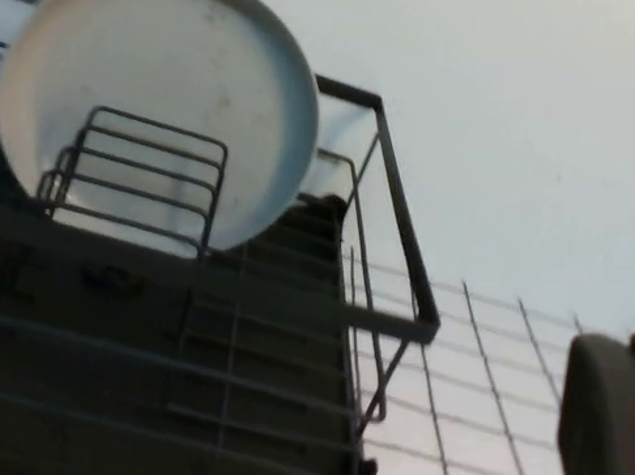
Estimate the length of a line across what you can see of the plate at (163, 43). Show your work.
Physical size ≈ 17.1 cm
Opposite edges: (3, 61), (314, 147)
Size in the image = sqrt((314 - 3)^2 + (147 - 61)^2) = 323 px
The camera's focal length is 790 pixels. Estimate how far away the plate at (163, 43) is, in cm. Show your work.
Depth = focal length * physical size / size in the image = 790 * 17.1 / 323 = 41.8 cm
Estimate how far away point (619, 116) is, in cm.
49.8
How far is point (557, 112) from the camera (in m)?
0.499
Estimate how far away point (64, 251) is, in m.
0.274
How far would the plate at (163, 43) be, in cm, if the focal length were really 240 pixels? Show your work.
Depth = focal length * physical size / size in the image = 240 * 17.1 / 323 = 12.7 cm
